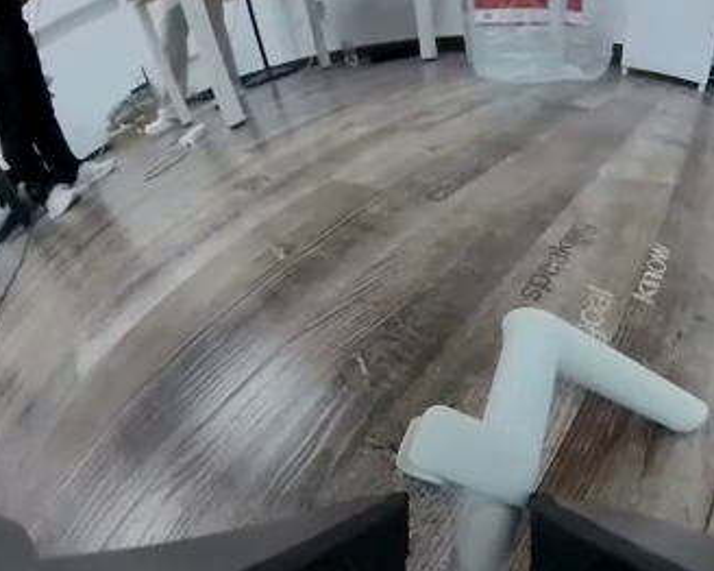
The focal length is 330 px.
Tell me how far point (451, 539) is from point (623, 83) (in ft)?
3.622

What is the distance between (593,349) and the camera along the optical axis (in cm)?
10.1

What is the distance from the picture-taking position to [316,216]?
386mm

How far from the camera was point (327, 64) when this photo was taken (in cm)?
195.7

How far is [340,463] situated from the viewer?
0.167 m

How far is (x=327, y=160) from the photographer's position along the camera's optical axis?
52.9cm

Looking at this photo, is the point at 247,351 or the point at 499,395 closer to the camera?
the point at 499,395

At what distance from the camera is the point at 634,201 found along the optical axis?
0.255 metres

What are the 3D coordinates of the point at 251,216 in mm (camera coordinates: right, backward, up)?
(-137, -448, 88)

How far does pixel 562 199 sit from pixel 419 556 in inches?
12.91

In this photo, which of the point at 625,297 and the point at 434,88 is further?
the point at 434,88

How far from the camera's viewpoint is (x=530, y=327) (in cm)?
10.5

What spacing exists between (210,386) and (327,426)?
0.357 feet

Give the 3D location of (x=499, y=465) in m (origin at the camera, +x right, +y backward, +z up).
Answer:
(0.044, -0.091, -0.059)

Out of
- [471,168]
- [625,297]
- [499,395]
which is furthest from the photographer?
[471,168]

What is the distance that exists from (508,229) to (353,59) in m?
2.107

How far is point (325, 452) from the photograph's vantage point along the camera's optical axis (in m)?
0.175

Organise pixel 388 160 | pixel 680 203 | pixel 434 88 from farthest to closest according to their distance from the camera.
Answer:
pixel 434 88
pixel 388 160
pixel 680 203

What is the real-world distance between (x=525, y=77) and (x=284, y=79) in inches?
70.90

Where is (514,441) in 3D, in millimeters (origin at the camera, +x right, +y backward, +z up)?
(47, -86, -48)

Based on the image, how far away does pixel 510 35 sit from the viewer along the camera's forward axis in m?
0.681

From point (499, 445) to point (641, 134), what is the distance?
58.2 cm

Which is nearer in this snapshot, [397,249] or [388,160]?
[397,249]
